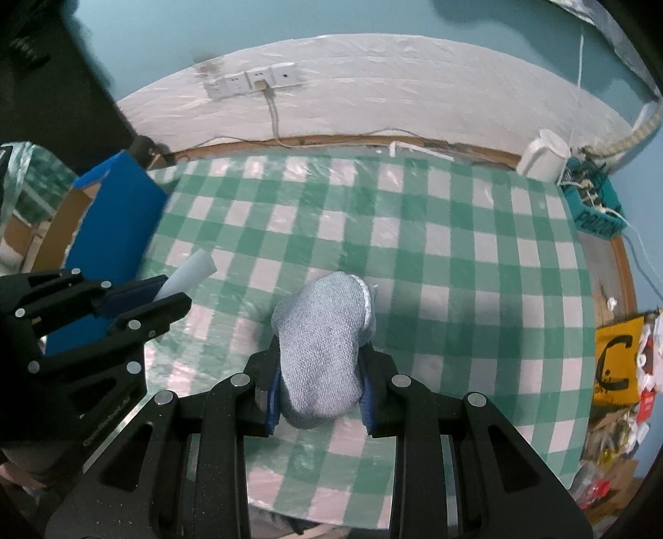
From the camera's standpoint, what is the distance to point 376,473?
0.549ft

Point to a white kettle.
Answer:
[544, 158]

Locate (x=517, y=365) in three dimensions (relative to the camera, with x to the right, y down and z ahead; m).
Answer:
(0.200, 0.099, 0.189)

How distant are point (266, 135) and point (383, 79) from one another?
0.491 meters

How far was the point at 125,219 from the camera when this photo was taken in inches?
10.48

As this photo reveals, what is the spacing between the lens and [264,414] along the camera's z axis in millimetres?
67

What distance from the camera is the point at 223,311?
262 mm

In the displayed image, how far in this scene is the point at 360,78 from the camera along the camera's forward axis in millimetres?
608

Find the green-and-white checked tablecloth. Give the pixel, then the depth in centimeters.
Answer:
[434,257], 25.4 centimeters

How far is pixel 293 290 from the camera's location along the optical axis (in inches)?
10.47

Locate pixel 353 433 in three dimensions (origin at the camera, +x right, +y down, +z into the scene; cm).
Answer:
(2.9, 14.7, 19.4)

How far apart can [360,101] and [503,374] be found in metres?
0.811

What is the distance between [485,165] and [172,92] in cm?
119.4

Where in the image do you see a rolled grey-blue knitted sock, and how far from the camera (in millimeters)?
[325, 348], 84 millimeters

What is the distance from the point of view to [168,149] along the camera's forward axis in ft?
3.175

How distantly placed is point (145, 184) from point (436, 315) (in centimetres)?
41.3

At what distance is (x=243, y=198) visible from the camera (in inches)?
12.35

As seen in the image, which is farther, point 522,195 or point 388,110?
point 388,110

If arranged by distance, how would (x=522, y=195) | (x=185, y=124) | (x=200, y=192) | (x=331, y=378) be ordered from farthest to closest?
(x=185, y=124)
(x=200, y=192)
(x=522, y=195)
(x=331, y=378)

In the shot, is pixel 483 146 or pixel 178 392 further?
pixel 483 146
